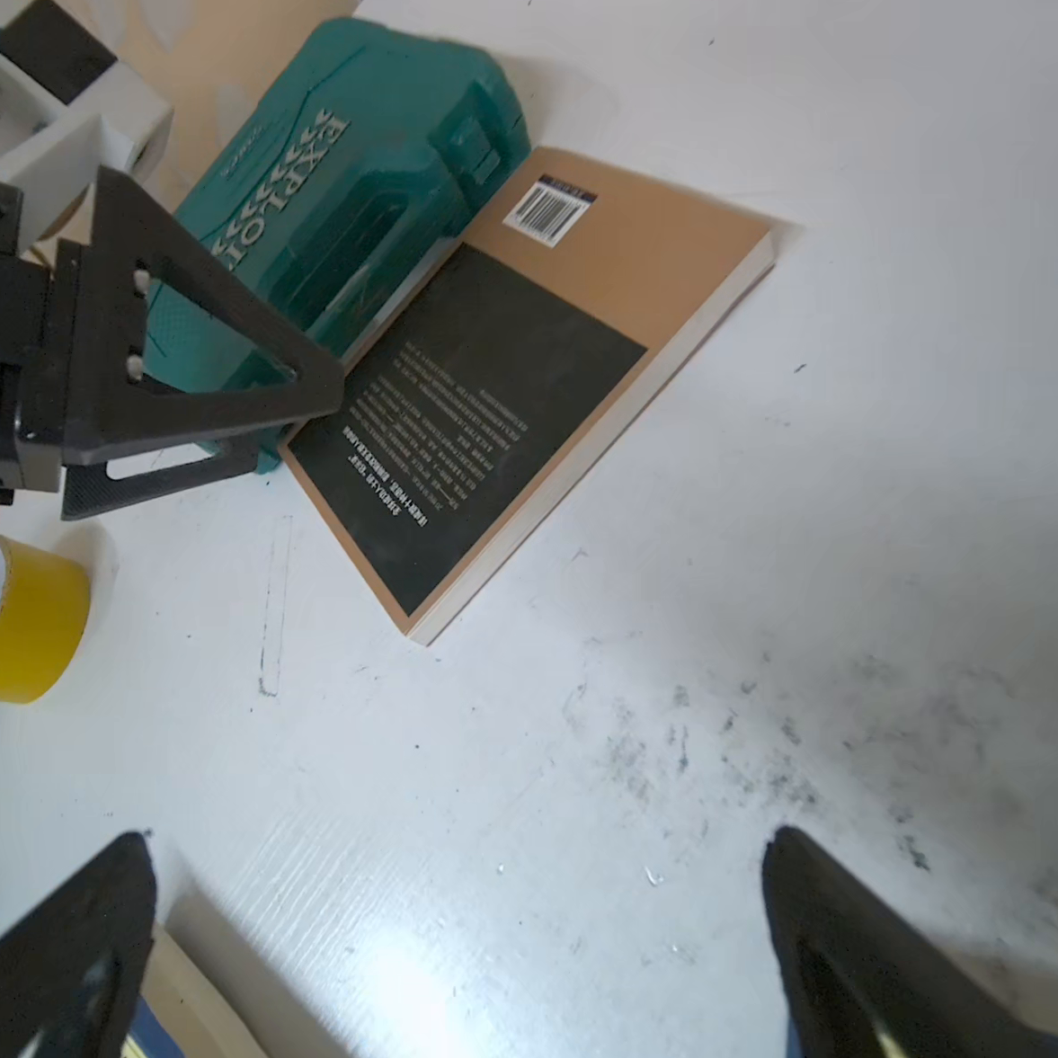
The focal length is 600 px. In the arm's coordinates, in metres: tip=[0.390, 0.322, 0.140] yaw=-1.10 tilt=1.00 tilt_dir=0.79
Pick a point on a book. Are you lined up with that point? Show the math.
Book: at (595, 272)
Where the gripper would land if lowered vertically: (621, 862)
Offset right in the image ≈ 0.020 m (measured parallel to the ground, though from here the point appears left of the landing spot)
Offset up in the image ≈ 0.219 m
Image right, in the arm's axes = (cos(yaw), sin(yaw)) = (cos(-1.10), sin(-1.10)) = (0.454, -0.891)
Image up, in the arm's axes = (-sin(yaw), cos(yaw)) = (0.891, 0.454)
Move = offset right × image right + offset up × image up = 0.020 × (0.454, -0.891) + 0.219 × (0.891, 0.454) = (0.204, 0.082) m
Goal = tip + move = (0.390, 0.322) + (0.204, 0.082) = (0.594, 0.404) m
Length of the move = √(0.204² + 0.082²) = 0.220 m
Lined up (within 0.02 m)? 0.220 ≥ 0.02, so no
